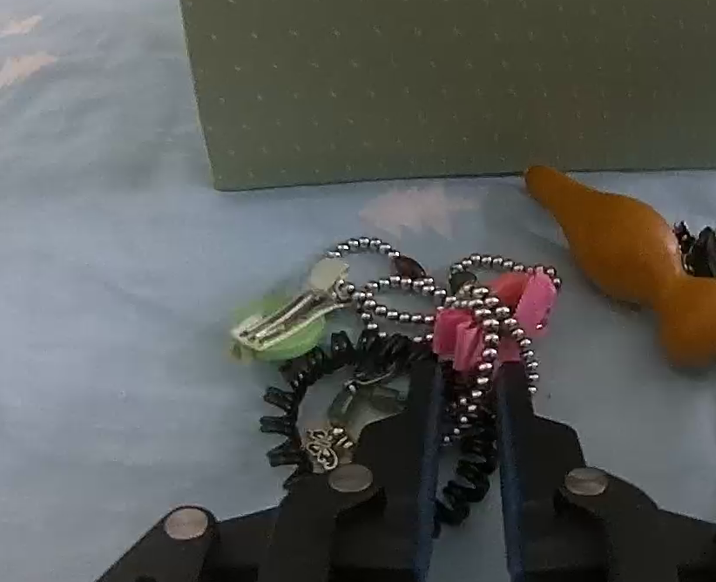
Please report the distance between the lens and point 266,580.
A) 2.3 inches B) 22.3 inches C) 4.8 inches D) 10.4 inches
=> A
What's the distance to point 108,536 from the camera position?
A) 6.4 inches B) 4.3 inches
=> B
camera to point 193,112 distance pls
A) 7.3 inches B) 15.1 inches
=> A
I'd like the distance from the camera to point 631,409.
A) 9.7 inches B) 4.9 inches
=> B
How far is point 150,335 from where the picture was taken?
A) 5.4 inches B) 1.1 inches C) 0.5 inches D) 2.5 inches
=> A
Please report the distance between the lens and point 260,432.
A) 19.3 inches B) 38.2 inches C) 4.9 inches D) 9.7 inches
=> C
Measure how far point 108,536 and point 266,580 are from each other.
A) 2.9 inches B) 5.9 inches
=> A
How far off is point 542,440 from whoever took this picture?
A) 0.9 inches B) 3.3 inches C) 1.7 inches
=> B
